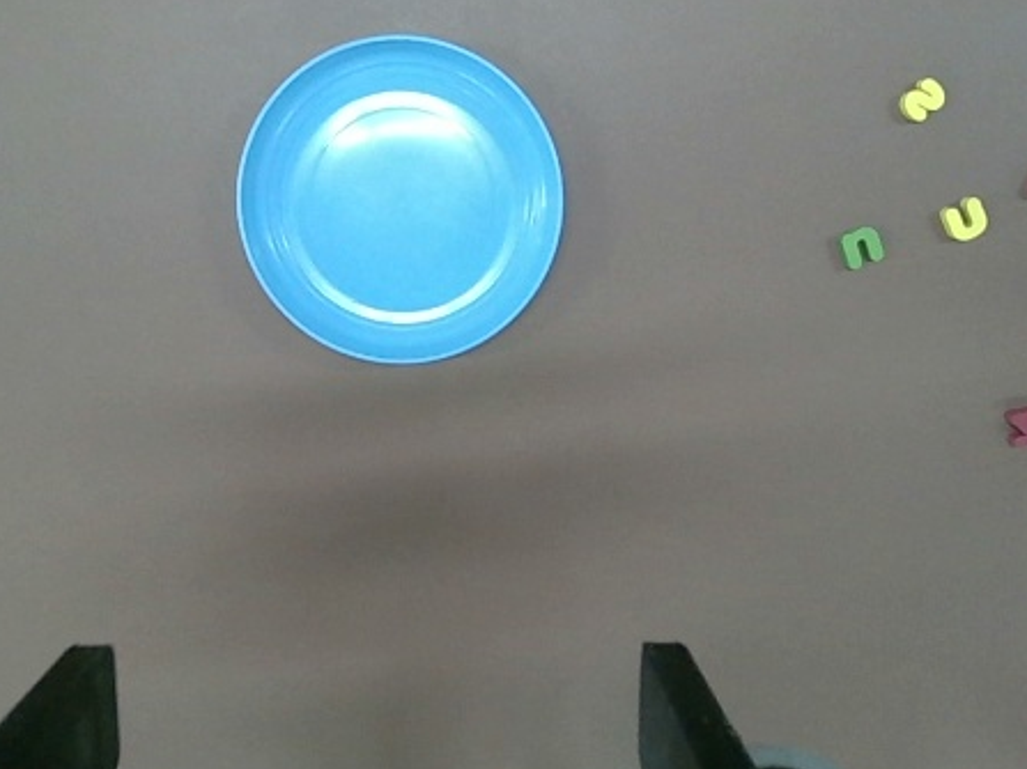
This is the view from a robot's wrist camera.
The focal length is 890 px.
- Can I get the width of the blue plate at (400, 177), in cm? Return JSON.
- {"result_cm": 19.7}
